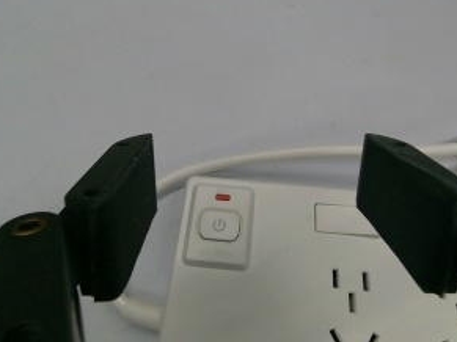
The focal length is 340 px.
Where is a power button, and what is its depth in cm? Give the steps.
Position in the image: (220, 221)
Edges: (200, 225), (239, 225)
Size in the image = 239 - 200 = 39 px
Real size ≈ 1.8 cm
Depth = focal length × real size / size in the image = 340 × 1.8 / 39 = 15.7 cm
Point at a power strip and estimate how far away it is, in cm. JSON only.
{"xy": [289, 275], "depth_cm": 14.6}
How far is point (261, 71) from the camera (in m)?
0.235
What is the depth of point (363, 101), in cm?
22.3
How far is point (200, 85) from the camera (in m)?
0.230
